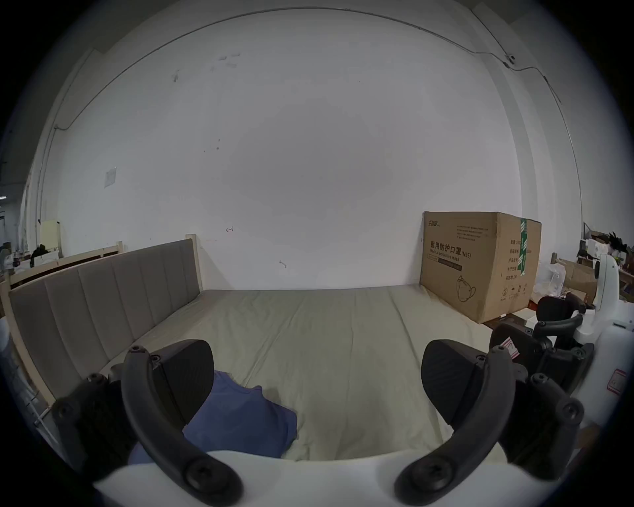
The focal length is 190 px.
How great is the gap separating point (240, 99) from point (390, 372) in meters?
1.639

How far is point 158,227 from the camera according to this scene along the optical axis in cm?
104.5

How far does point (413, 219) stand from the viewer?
3.688ft

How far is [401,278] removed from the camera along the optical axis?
1191 millimetres

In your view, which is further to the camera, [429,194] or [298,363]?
[429,194]

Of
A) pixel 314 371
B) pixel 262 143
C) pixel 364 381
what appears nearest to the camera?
pixel 364 381

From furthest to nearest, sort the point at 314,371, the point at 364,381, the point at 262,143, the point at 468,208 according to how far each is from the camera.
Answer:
the point at 468,208
the point at 262,143
the point at 314,371
the point at 364,381

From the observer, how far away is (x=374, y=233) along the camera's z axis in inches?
44.51

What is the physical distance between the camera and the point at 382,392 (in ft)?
1.237

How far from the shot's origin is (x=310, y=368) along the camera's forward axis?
48.9cm

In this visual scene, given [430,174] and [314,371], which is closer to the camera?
[314,371]

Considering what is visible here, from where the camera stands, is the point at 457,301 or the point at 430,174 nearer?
the point at 457,301

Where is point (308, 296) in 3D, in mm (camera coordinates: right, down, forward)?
(-49, 238, 1031)

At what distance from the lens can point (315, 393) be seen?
1.288 ft

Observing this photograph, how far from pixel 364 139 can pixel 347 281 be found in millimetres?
915

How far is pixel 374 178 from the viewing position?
1065 millimetres

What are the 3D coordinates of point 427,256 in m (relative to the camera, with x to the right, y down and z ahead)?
(0.728, 0.017, 1.111)

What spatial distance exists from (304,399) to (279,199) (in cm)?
99.5

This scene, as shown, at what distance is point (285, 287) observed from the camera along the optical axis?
116.5cm

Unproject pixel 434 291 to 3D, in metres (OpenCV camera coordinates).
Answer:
(0.728, 0.230, 1.013)

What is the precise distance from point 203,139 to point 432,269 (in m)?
1.729

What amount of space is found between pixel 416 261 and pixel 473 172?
0.910 meters

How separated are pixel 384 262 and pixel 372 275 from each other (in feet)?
0.374
